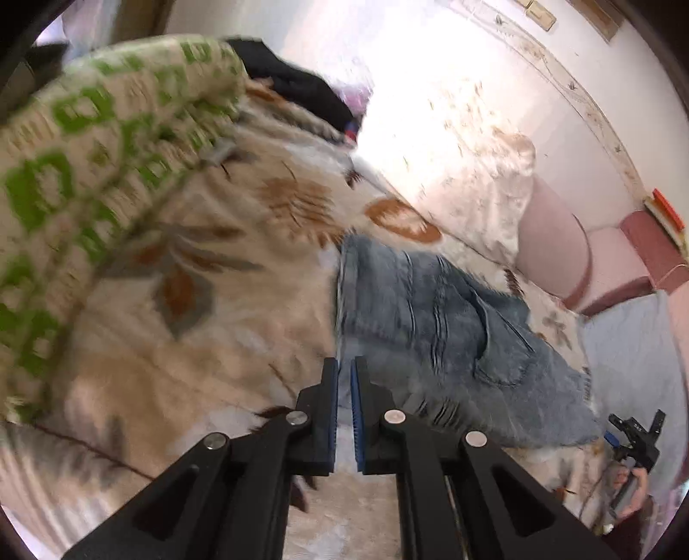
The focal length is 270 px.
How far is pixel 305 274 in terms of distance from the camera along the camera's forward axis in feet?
0.787

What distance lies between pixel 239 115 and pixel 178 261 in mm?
313

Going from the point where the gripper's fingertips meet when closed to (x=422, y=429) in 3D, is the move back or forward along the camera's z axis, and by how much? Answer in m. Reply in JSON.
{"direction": "back", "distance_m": 0.061}

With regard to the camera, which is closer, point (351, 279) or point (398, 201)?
point (351, 279)

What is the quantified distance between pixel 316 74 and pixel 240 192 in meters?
0.339

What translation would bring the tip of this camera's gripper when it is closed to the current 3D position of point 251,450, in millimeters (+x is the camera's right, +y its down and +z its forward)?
(-26, 11, -65)

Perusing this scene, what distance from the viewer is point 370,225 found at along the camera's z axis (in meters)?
0.343

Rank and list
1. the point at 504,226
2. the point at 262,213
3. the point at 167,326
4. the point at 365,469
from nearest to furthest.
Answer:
the point at 365,469 < the point at 167,326 < the point at 262,213 < the point at 504,226

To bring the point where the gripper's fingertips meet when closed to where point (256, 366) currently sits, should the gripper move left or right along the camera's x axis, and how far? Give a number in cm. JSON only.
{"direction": "left", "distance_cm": 5.9}

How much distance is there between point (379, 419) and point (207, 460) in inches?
2.12

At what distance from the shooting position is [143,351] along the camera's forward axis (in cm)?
13.7

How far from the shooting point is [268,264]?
0.231 m

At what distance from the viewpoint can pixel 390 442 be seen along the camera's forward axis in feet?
0.231

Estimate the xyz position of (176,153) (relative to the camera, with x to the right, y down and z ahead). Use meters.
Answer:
(-0.169, -0.147, 0.206)

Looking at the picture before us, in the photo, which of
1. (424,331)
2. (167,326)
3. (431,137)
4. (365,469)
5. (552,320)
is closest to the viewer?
(365,469)

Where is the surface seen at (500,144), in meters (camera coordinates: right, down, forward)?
(0.337, -0.318, 0.412)

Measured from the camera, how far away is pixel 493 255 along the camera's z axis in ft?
1.524

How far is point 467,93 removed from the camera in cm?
37.7

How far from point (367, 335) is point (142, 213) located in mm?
227

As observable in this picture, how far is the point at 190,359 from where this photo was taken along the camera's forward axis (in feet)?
0.506

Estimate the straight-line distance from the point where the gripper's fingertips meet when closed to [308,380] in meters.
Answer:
0.071

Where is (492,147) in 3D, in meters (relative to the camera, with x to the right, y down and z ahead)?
(0.302, -0.294, 0.400)

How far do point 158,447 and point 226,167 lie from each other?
1.010 ft

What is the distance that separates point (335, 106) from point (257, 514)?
1.777ft

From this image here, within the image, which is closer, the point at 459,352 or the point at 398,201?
the point at 459,352

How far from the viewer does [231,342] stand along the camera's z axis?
177 millimetres

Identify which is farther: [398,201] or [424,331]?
[398,201]
